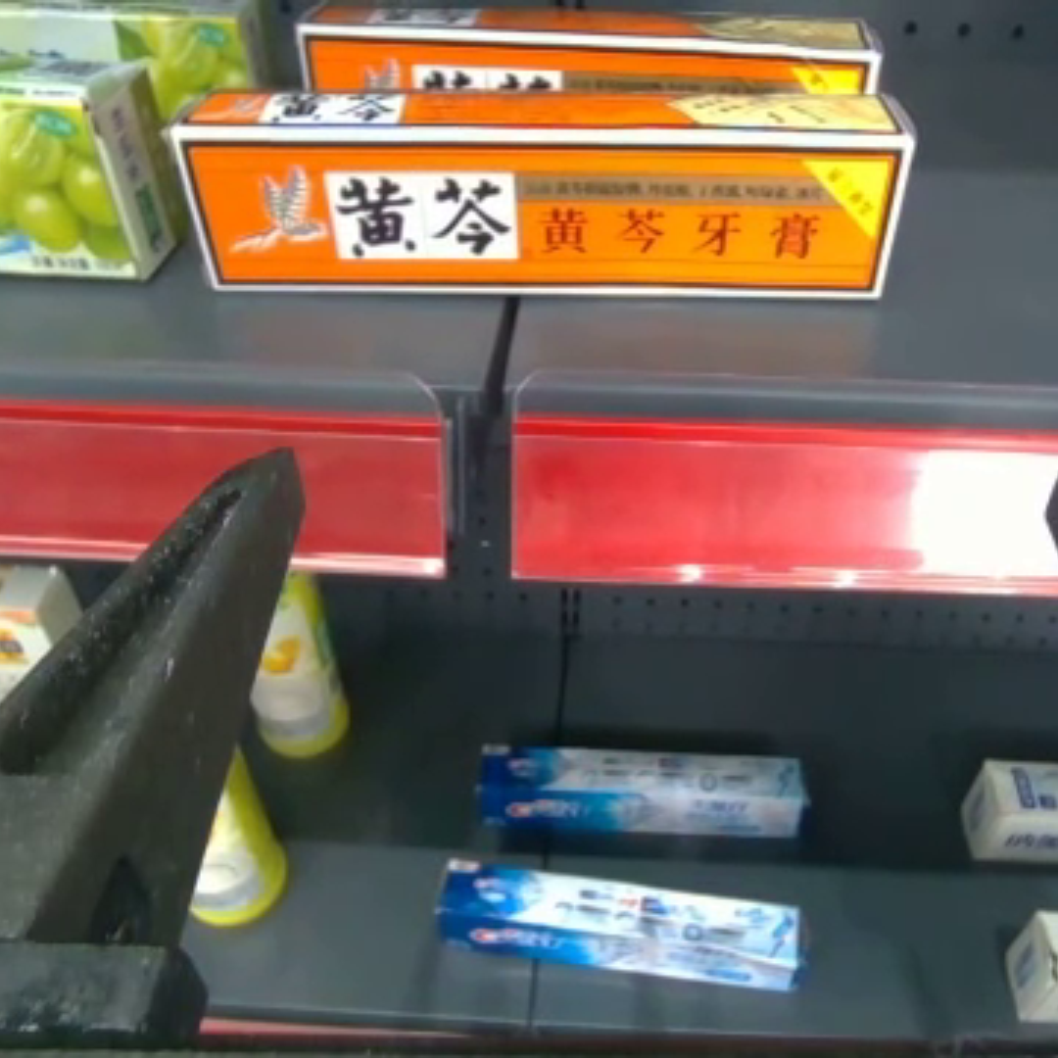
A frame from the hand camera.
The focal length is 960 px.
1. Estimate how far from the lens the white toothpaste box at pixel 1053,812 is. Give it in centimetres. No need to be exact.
58 cm
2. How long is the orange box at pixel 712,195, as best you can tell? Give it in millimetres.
188 mm
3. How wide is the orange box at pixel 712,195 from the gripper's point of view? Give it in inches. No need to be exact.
2 in
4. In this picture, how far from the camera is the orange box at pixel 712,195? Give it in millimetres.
253 mm
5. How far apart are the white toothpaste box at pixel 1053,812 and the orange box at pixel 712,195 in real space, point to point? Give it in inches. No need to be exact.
19 in
